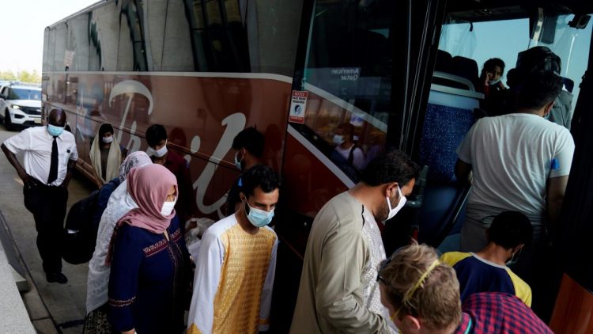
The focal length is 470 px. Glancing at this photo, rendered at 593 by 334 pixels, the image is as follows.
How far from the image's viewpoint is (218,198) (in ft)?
15.3

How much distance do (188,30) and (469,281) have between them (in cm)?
419

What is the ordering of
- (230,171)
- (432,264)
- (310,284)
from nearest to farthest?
(432,264)
(310,284)
(230,171)

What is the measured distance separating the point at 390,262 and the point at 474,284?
86cm

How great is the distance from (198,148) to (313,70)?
205cm

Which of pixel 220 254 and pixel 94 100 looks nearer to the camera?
pixel 220 254

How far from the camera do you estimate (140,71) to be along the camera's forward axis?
655 cm

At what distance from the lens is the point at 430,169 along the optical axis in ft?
11.5

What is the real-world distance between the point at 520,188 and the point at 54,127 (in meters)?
4.85

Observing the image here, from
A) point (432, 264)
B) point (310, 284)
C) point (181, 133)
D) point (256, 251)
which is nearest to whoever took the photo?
point (432, 264)

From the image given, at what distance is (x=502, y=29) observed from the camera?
3404mm

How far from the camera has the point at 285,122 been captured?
3689mm

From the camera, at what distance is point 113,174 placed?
6855 mm

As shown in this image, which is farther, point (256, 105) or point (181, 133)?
point (181, 133)

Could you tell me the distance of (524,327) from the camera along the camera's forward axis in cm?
150

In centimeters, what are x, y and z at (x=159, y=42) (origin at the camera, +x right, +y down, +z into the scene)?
(-174, -158, 599)

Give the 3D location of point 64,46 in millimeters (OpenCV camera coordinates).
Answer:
(-5251, -2728, 10703)

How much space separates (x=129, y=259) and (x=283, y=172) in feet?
4.84

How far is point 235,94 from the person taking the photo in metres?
4.40

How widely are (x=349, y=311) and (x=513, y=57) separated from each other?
2325mm

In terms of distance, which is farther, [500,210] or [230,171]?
[230,171]

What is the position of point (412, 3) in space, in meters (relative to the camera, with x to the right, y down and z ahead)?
(0.65, -0.91, 2.65)

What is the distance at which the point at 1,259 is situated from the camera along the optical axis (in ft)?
14.7
